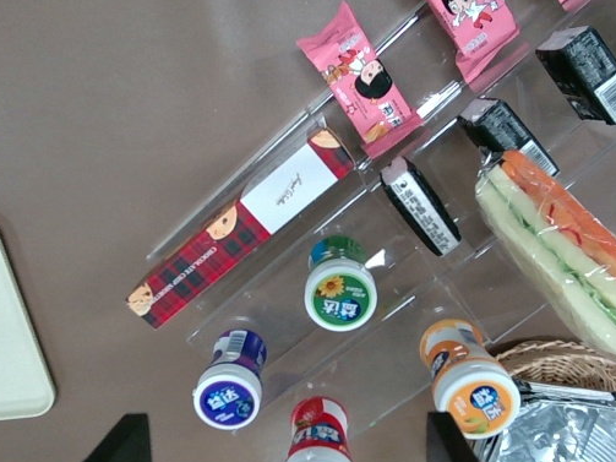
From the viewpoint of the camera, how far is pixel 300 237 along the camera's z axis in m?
0.487

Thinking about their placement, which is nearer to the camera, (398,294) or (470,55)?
(470,55)

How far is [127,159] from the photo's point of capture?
1.653 feet

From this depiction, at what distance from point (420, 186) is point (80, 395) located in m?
0.500

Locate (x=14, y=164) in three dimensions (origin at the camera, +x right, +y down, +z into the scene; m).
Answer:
(-0.312, -0.070, 0.510)

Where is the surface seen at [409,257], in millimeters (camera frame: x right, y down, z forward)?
(104, 28, 479)

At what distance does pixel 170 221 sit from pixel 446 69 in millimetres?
326

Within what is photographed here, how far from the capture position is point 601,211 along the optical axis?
493mm

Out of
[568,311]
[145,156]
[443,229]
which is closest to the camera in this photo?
[568,311]

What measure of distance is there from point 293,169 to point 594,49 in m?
0.231

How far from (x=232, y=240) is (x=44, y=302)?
295mm

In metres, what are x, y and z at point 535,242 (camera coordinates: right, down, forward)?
(0.150, 0.007, 0.306)

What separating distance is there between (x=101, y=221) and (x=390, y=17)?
36.7 cm

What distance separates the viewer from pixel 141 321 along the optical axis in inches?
21.91

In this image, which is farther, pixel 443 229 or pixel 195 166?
pixel 195 166

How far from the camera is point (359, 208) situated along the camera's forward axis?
0.475 metres

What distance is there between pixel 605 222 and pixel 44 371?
67.2 centimetres

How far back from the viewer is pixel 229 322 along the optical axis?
0.480 metres

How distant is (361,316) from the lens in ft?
1.176

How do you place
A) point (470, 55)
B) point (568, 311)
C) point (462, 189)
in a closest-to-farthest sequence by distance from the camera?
point (568, 311)
point (470, 55)
point (462, 189)

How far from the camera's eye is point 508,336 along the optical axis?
0.539 m

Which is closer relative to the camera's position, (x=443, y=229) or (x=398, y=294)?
(x=443, y=229)

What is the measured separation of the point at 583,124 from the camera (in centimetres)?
46.4
